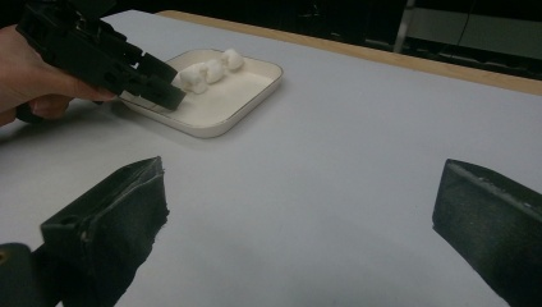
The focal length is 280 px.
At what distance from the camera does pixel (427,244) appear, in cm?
17.9 cm
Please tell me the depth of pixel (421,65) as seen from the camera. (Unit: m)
0.423 m
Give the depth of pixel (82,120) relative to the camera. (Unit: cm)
29.2 cm
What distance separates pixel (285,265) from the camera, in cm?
17.0 cm
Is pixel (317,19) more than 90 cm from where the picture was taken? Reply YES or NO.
YES
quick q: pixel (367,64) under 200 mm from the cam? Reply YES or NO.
NO
